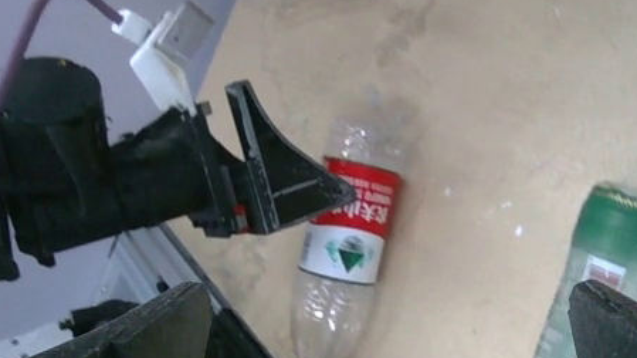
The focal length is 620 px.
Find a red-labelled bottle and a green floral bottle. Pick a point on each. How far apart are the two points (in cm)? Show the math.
Red-labelled bottle: at (346, 236), depth: about 46.5 cm
Green floral bottle: at (636, 239), depth: about 31.1 cm
Difference across the image: about 15.9 cm
Depth difference = 46.5 - 31.1 = 15.4 cm
Total distance = sqrt(difference across the image^2 + depth difference^2) = sqrt(15.9^2 + 15.4^2) = 22.1 cm
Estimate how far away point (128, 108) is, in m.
0.739
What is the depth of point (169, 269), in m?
0.725
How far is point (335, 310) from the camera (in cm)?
47.4
